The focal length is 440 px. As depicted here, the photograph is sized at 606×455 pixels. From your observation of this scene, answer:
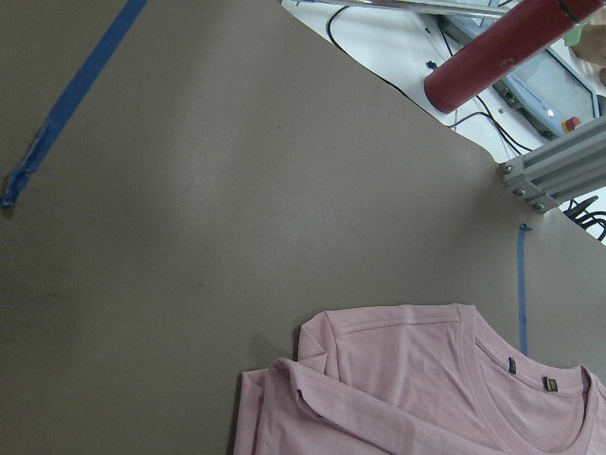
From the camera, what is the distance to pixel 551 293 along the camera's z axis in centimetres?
44.4

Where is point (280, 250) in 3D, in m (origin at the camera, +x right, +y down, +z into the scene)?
(-0.015, 0.014, 0.289)

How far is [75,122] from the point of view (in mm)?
245

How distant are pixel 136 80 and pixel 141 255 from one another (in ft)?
0.374

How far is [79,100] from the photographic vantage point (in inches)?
9.85

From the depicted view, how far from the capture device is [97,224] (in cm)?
23.3

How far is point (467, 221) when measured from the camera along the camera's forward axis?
1.339ft

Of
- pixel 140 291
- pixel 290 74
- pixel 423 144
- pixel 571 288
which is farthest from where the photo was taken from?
pixel 571 288

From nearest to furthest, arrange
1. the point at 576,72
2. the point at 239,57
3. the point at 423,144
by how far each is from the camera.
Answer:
the point at 239,57 < the point at 423,144 < the point at 576,72

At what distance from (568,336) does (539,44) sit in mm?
339

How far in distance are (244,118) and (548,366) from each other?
34.7cm

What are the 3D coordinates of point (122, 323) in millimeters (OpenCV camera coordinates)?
(-92, 47, 223)

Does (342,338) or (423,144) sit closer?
(342,338)

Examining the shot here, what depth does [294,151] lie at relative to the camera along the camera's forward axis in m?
0.324

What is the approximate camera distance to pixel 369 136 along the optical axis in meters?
0.375

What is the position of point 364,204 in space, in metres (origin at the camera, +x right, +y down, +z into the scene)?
(0.047, -0.020, 0.344)

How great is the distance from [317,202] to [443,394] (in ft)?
0.549

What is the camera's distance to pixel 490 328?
37.4 centimetres

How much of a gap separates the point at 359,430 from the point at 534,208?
0.330 meters

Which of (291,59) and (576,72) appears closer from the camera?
(291,59)

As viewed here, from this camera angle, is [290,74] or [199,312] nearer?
[199,312]

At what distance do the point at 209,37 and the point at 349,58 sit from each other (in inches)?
5.35

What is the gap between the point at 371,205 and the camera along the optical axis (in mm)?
348
